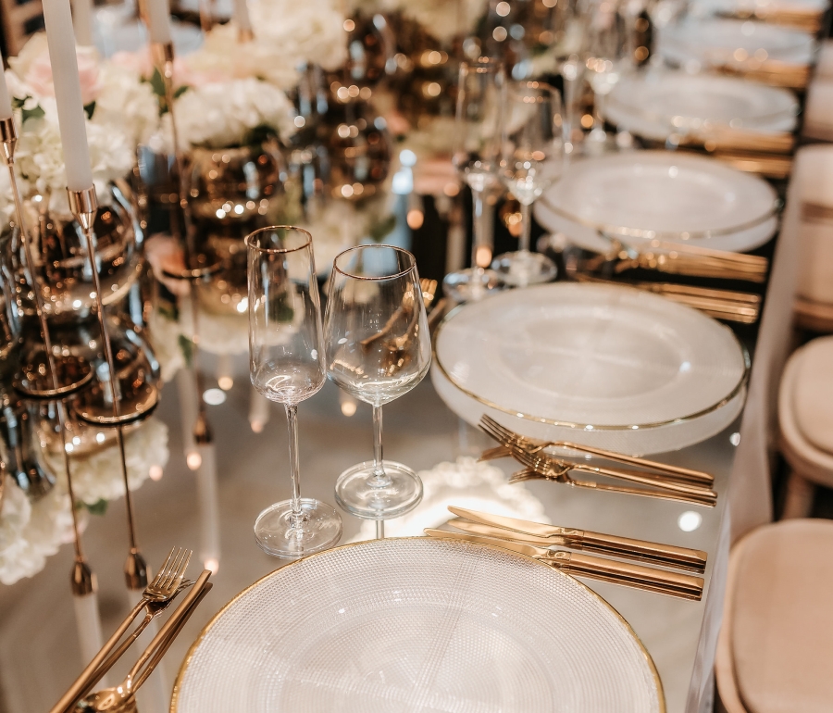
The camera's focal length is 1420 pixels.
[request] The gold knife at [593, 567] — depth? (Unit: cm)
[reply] 111.8
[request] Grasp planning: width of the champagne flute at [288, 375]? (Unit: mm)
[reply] 57
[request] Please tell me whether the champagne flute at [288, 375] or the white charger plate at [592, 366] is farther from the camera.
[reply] white charger plate
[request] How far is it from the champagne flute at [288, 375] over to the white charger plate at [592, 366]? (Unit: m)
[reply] 0.368
